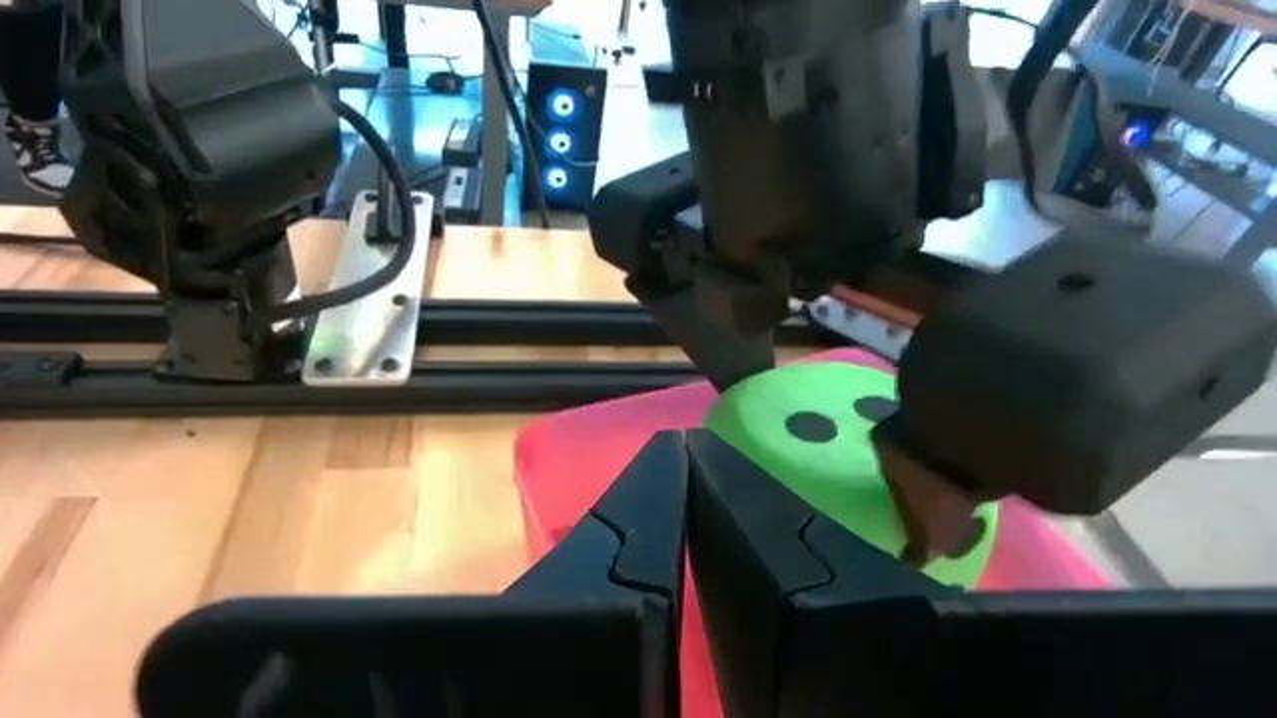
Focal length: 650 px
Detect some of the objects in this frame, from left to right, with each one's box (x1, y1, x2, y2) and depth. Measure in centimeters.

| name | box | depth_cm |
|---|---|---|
| black metal rail | [0, 291, 826, 347] | 32.7 |
| black metal rail | [0, 353, 700, 419] | 28.9 |
| pink plastic bin | [515, 349, 1111, 718] | 25.7 |

